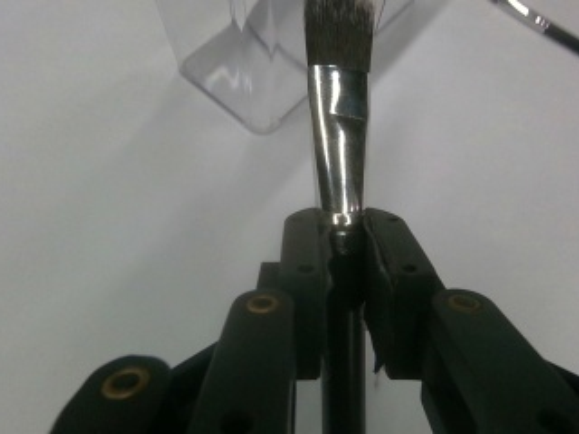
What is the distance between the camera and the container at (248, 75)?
~14.9 centimeters.

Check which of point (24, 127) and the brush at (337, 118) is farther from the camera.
Point (24, 127).

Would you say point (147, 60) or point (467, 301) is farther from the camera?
Point (147, 60).

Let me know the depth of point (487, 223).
~16.5 centimeters.

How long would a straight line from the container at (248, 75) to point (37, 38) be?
~12.0 centimeters.

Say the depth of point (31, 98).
~18.2 centimeters.

